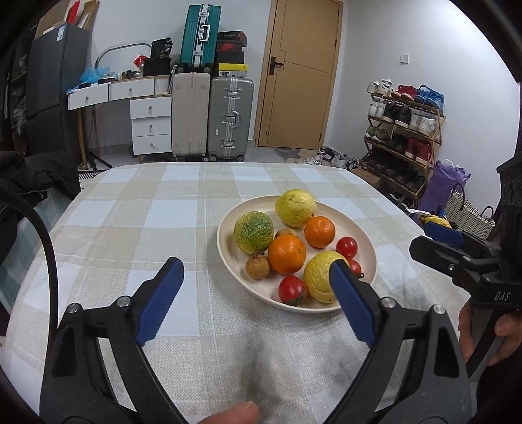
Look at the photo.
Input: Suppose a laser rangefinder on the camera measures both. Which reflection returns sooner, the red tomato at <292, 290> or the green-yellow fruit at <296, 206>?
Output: the red tomato
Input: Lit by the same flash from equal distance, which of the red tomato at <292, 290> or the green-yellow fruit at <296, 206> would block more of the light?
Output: the green-yellow fruit
